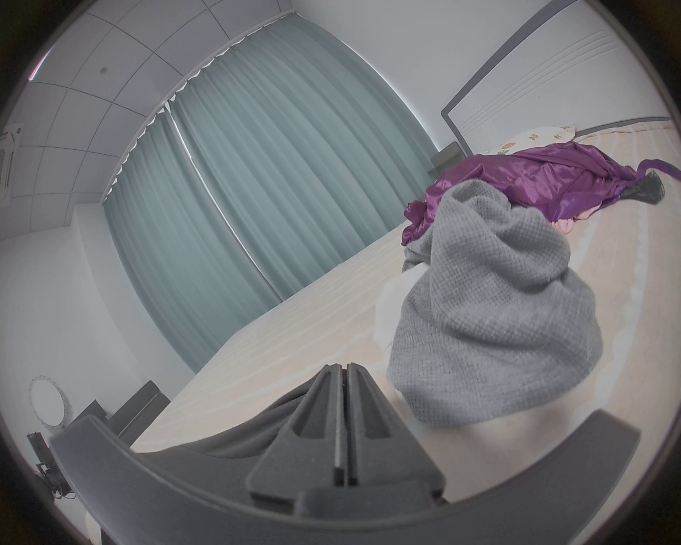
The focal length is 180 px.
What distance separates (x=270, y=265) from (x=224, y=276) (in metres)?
0.45

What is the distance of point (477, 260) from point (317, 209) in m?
1.30

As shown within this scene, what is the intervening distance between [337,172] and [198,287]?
5.176 feet

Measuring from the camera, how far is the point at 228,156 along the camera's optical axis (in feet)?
3.87

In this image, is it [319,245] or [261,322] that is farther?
[319,245]

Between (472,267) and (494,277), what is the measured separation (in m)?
0.02

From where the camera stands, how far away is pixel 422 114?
99.8 cm

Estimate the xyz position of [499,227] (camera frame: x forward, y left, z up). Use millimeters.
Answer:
(97, -107, 30)

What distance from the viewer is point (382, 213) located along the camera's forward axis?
1304 millimetres

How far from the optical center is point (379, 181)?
1.26 metres

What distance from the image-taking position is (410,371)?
0.393 feet

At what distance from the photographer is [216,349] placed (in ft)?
5.18

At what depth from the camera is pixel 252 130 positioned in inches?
44.67

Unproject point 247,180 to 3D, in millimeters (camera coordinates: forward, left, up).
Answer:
(1236, 717, 706)

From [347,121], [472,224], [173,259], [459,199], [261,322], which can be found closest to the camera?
[472,224]

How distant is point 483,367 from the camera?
79 millimetres

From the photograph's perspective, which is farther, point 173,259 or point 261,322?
point 173,259

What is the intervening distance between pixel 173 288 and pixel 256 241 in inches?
43.83

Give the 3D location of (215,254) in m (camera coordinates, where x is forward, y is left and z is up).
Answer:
(1.376, 1.061, 0.148)

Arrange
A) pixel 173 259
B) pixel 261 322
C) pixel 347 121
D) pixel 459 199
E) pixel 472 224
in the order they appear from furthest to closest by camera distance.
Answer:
pixel 173 259 → pixel 347 121 → pixel 261 322 → pixel 459 199 → pixel 472 224

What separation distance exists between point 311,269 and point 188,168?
144.4 centimetres

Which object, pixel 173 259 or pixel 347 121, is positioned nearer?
pixel 347 121

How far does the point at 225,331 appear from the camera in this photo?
1526mm
